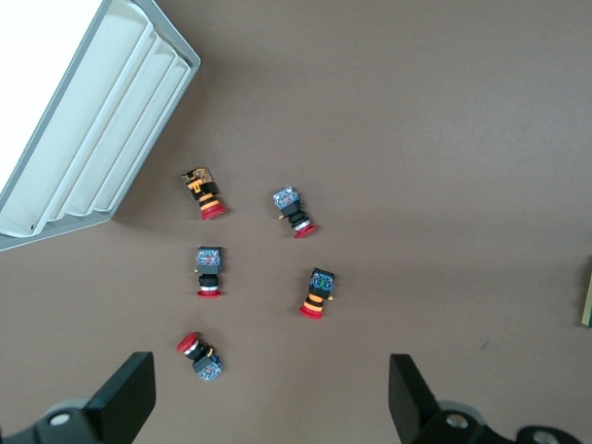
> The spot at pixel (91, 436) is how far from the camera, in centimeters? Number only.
9.9
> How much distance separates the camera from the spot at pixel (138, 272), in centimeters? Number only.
64.2
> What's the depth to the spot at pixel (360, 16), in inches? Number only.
23.4
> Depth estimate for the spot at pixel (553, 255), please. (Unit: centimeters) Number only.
65.0
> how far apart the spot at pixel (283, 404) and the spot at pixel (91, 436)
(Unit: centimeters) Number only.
63.3
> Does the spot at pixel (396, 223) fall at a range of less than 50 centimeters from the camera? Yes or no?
No
